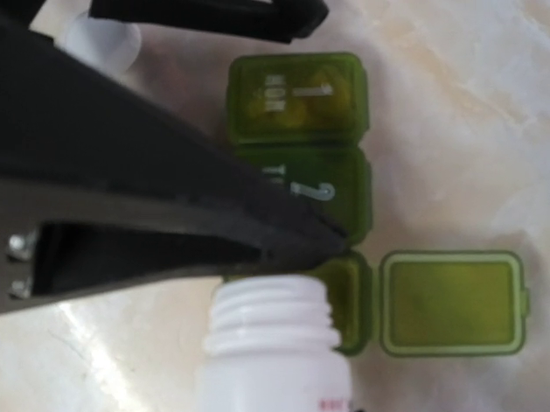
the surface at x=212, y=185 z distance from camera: 65 mm
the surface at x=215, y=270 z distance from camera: 94 mm
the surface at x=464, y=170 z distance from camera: 141 mm
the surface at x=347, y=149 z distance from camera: 122 mm
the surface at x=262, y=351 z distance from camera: 80 mm
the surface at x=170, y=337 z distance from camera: 143 mm
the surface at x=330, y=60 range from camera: 129 mm
